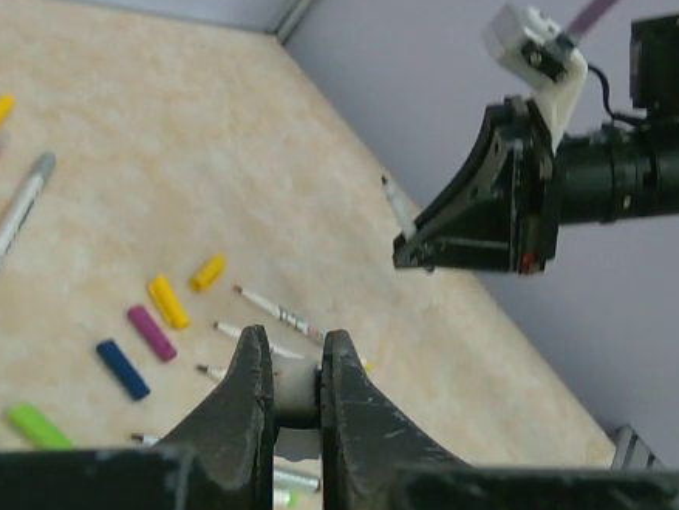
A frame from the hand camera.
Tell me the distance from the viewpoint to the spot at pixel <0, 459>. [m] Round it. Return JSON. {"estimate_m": 0.03}
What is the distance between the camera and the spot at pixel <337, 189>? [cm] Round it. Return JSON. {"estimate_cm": 69}
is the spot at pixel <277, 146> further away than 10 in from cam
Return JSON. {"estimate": true}
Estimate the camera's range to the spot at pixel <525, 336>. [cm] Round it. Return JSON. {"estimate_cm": 78}
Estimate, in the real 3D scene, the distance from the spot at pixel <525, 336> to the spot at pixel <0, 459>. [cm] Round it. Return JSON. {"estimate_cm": 80}
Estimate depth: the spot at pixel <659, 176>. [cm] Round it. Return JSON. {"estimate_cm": 37}
